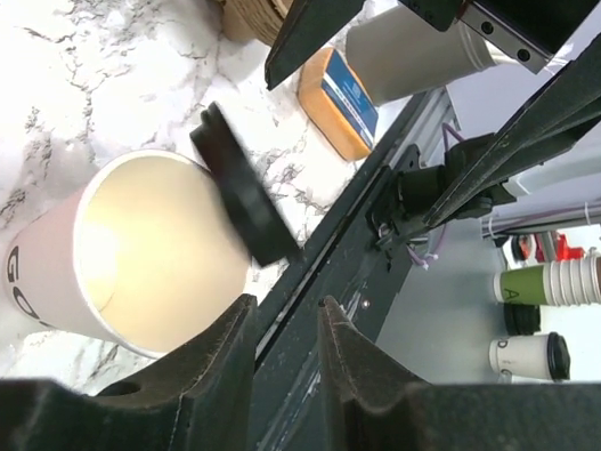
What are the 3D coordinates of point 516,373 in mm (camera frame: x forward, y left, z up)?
(789, -391, -269)

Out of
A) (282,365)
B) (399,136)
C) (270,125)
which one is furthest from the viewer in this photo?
(399,136)

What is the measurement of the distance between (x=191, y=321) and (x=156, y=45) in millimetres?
226

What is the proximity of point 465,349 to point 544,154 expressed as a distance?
62.3 cm

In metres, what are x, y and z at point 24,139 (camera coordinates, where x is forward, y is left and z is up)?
(0.254, 0.155, 0.048)

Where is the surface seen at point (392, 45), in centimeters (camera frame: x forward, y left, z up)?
(52.3, -10.7, 20.8)

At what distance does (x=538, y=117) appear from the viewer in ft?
0.479

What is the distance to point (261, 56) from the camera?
0.431m

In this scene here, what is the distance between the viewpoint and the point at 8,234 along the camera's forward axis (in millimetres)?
239

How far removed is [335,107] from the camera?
459mm

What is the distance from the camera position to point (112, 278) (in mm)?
262

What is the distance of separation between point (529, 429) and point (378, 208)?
52.6 centimetres

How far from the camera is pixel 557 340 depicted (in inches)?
29.61

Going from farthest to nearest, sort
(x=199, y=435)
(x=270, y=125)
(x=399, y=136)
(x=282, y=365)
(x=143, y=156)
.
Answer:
(x=399, y=136)
(x=270, y=125)
(x=282, y=365)
(x=143, y=156)
(x=199, y=435)

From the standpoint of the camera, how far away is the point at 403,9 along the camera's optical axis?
0.518 m

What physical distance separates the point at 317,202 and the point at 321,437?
0.231 meters

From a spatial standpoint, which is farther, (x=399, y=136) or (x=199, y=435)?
(x=399, y=136)

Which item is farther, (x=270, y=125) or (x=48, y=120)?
(x=270, y=125)

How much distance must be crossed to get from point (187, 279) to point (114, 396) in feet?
0.520

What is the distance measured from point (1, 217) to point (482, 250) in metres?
0.821

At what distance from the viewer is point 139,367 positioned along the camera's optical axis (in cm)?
28.6

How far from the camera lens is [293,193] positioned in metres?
0.439

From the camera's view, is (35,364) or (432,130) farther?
(432,130)
